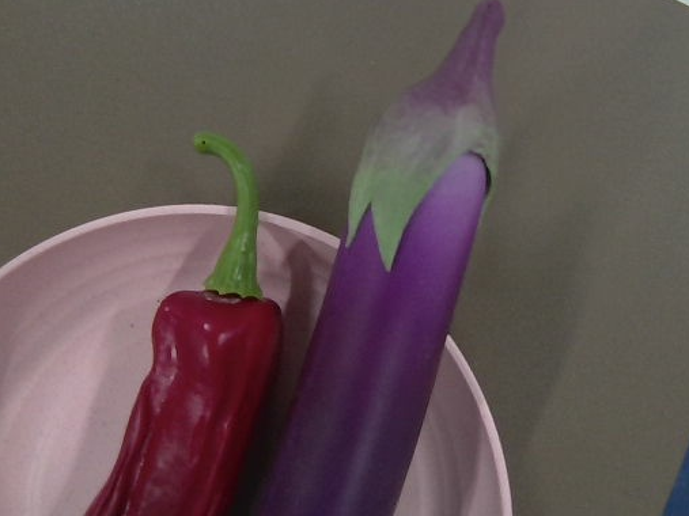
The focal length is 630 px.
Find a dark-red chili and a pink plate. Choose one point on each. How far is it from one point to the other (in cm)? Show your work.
Dark-red chili: at (195, 408), depth ≈ 17.8 cm
Pink plate: at (59, 312), depth ≈ 21.5 cm
Gap across the image ≈ 6.2 cm
Depth gap = 21.5 - 17.8 = 3.7 cm
Total distance = √(gap across the image² + depth gap²) = √(6.2² + 3.7²) = 7.2 cm
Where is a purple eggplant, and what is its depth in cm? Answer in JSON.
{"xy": [385, 367], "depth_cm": 16.6}
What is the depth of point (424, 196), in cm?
15.9
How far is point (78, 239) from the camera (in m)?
0.201
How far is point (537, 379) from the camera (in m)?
0.225
